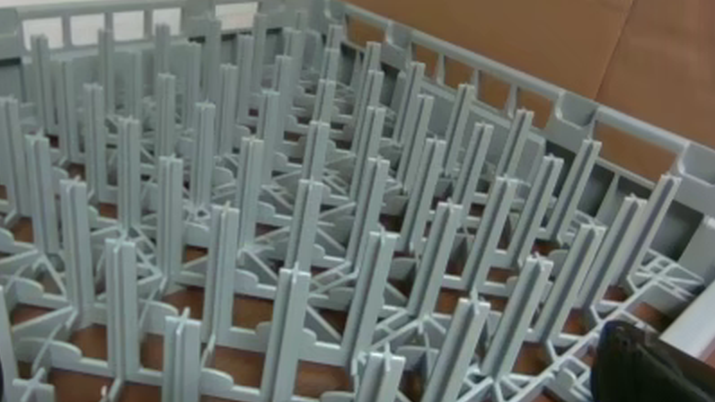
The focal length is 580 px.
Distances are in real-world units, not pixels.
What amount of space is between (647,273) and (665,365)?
0.38 m

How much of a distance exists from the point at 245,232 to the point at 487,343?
0.507 feet

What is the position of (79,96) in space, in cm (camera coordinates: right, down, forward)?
(-23.5, -8.9, 46.7)

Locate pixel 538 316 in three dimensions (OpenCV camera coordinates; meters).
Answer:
(0.103, 0.066, 0.356)

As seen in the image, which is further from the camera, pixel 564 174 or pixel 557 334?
pixel 564 174

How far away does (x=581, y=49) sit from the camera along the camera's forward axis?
1.627ft

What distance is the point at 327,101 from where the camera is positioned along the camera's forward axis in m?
0.55

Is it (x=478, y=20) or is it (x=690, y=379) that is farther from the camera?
(x=478, y=20)

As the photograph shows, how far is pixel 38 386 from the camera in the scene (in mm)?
175

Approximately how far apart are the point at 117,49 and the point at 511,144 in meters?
0.35

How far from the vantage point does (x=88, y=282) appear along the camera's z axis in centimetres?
29.5

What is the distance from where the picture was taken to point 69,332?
29.1cm

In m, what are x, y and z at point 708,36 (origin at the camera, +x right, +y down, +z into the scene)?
(0.247, -0.117, 0.430)

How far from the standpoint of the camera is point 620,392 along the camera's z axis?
94 mm

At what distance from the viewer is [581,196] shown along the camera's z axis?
0.50m

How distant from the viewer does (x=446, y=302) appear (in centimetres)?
37.3

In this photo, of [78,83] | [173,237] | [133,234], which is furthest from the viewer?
[78,83]

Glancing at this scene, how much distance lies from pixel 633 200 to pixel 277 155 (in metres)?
0.26

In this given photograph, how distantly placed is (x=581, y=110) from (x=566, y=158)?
4.1cm

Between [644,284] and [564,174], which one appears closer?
[644,284]

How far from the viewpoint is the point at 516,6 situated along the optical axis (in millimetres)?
528

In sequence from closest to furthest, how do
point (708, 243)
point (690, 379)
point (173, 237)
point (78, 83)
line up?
point (690, 379)
point (173, 237)
point (708, 243)
point (78, 83)

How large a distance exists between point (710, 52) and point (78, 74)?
48.6 centimetres
